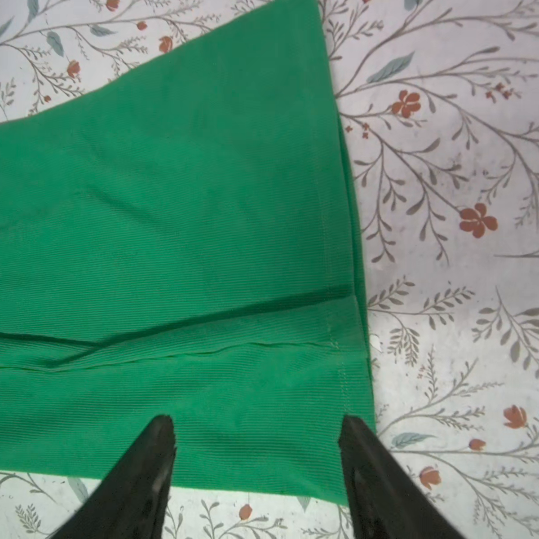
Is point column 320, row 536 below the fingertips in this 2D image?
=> yes
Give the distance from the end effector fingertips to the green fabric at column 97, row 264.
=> 177 mm
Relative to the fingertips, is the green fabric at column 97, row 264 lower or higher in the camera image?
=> higher
